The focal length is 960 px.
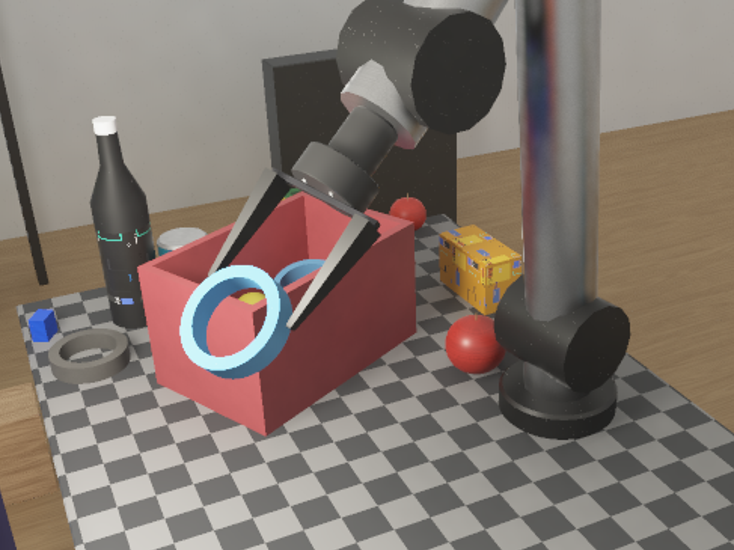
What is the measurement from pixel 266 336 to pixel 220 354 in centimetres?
34.3

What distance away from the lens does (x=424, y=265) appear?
1.546 m

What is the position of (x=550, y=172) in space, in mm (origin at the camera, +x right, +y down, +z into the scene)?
(190, -106, 992)

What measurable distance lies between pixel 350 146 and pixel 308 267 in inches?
19.69

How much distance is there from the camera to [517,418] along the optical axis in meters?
1.135

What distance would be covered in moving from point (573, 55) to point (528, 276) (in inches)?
10.37

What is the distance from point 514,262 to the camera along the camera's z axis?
1379 mm

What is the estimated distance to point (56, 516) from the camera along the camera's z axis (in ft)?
7.949

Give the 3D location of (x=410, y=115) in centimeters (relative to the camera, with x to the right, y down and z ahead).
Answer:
(3.9, -14.2, 85.8)

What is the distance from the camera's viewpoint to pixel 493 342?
47.96 inches

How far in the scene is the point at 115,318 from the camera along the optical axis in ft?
4.628

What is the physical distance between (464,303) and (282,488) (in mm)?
474

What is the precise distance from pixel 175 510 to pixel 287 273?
15.68 inches

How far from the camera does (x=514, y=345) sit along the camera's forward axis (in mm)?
1131

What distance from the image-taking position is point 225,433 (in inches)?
45.92

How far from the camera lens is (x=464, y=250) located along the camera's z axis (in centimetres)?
140.2

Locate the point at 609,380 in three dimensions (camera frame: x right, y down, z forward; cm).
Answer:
(29.6, 12.9, 116.7)
